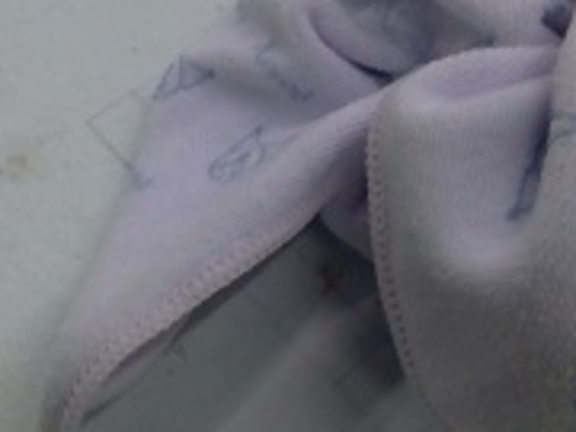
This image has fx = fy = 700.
The range from the camera to the towel located at 504,158 is 5.9 in.
In the real scene, the point at 401,251 and the point at 65,91 are separated by 5.7 in, point to point.
Looking at the point at 65,91 and the point at 401,251, the one further back is the point at 65,91.
The depth of the point at 222,120 is 8.2 in.
